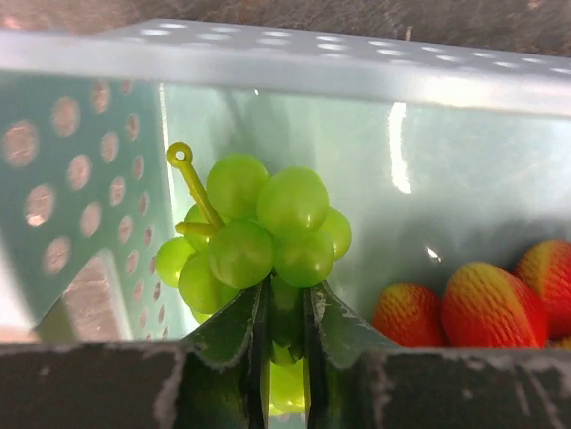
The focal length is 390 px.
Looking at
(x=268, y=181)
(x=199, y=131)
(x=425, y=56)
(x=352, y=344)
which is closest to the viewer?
(x=352, y=344)

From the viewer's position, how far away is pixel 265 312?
0.098 metres

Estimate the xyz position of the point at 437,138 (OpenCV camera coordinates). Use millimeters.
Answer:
(55, -28, 139)

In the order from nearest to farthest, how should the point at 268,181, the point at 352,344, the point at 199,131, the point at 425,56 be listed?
the point at 352,344 < the point at 425,56 < the point at 268,181 < the point at 199,131

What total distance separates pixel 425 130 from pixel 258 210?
2.68 inches

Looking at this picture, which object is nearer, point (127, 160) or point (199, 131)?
point (127, 160)

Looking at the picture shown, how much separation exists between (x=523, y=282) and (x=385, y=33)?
108mm

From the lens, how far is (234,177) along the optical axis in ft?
0.392

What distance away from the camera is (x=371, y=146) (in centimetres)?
14.2

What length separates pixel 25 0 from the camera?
0.123 metres

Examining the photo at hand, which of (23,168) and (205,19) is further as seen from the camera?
(205,19)

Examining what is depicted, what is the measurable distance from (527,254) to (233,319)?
0.131 meters

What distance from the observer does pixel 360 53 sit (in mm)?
89

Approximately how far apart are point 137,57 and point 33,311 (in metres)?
0.065

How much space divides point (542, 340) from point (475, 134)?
75 millimetres

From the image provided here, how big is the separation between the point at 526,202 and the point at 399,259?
5.6 cm

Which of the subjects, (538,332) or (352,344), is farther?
(538,332)

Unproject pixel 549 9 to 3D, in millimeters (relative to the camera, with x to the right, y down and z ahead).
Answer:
(81, -63, 117)

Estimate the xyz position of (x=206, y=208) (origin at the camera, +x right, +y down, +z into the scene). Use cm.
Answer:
(-2.6, -0.2, 12.8)

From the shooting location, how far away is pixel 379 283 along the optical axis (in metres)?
0.180

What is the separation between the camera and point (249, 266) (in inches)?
4.41

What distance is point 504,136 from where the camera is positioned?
13.7cm

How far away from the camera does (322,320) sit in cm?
8.7
